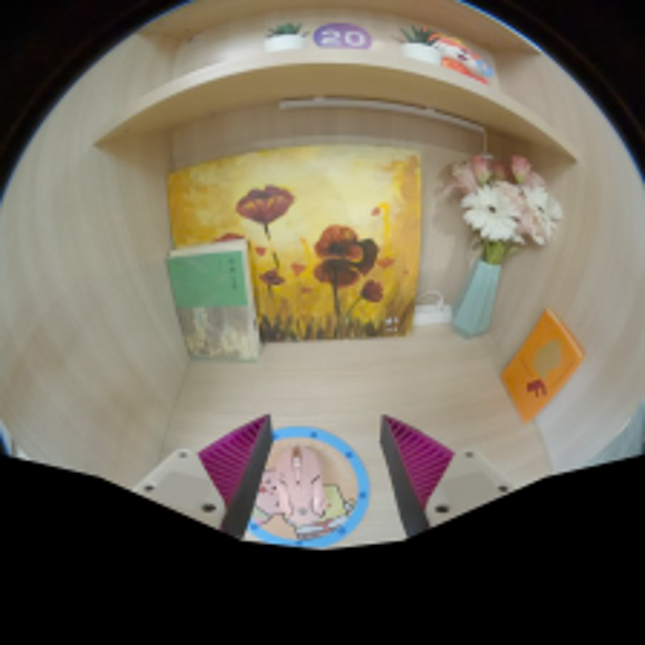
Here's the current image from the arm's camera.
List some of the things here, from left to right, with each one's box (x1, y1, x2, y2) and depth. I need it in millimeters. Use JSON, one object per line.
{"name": "yellow flower painting", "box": [167, 144, 420, 340], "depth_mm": 439}
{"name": "green book", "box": [167, 239, 259, 360], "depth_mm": 440}
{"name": "round blue mouse pad", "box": [248, 426, 369, 547], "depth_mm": 325}
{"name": "pink computer mouse", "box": [276, 446, 328, 524], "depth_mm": 321}
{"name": "white power strip", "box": [415, 291, 452, 325], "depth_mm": 580}
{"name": "artificial flower bouquet", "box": [446, 155, 561, 265], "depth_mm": 306}
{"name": "light blue vase", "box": [452, 262, 501, 337], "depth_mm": 476}

